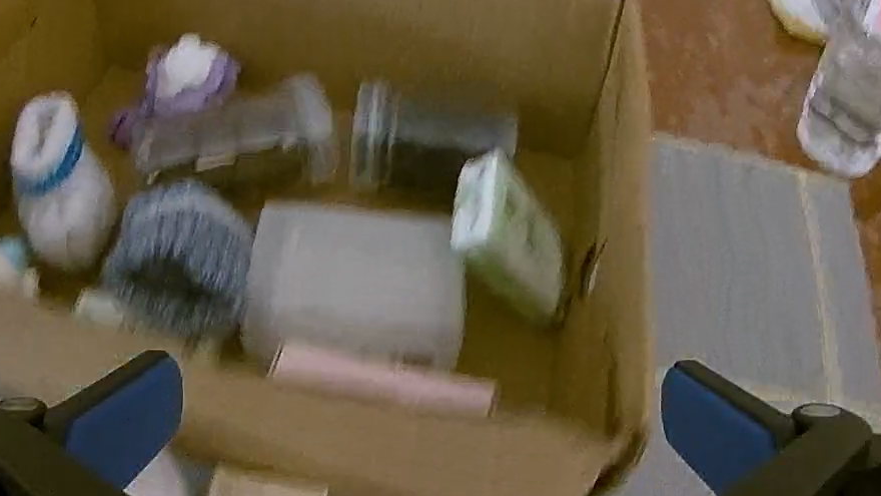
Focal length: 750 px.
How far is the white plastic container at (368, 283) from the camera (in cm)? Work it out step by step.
True size ~ 8.2 cm
Opposite edges: (249, 280), (463, 298)
Size in pixels = sqrt((463 - 249)**2 + (298 - 280)**2) = 215 px
Distance from the camera = focal length * true size / size in pixels = 750 * 8.2 / 215 = 28.6 cm
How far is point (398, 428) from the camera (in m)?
0.180
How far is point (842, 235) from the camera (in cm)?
37.3
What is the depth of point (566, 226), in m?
0.359
